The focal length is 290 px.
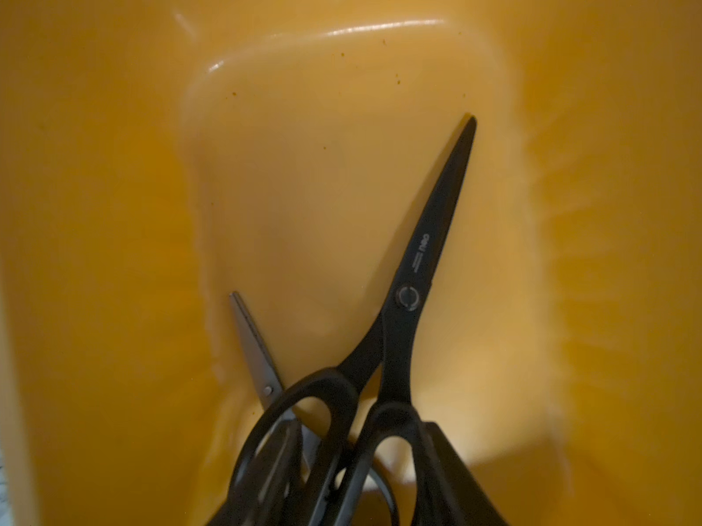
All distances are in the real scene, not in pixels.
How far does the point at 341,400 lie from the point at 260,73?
12.7 cm

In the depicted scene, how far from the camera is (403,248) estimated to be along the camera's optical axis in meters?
0.125

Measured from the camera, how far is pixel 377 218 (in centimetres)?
12.4

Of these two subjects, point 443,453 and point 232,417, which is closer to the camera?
point 443,453

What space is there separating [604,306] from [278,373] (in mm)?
124

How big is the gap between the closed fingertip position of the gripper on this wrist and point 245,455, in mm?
43

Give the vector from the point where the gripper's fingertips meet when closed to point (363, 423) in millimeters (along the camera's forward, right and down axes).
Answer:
(11, 3, 3)

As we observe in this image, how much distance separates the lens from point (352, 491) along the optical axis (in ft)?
0.311

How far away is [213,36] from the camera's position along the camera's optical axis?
4.68 inches

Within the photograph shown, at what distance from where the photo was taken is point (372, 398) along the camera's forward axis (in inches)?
4.60

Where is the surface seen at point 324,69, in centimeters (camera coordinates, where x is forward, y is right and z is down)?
(12.5, -1.1, -7.6)

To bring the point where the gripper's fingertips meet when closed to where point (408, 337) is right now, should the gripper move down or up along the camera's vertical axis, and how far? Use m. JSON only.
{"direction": "up", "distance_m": 0.026}

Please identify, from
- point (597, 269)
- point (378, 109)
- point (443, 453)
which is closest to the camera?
point (443, 453)

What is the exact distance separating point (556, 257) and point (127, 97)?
0.550ft

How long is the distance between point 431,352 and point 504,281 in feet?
0.139

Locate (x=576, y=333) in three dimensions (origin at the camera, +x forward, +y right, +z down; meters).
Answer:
(0.115, 0.089, 0.026)

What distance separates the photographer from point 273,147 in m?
0.124

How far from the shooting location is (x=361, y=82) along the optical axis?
12.5cm

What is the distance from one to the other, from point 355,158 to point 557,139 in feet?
0.253

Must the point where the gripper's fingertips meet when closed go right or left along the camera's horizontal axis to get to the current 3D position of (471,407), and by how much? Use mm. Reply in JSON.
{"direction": "right", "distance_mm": 50}

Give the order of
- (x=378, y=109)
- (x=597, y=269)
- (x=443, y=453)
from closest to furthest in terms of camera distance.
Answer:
(x=443, y=453)
(x=597, y=269)
(x=378, y=109)

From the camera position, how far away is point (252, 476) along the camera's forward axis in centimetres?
6.9

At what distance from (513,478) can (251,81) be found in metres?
0.193

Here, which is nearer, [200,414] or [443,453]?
[443,453]

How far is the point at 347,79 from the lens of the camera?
0.125 m

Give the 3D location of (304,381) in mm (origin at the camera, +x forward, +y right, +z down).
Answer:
(108, -17, 41)

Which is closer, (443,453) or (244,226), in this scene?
(443,453)
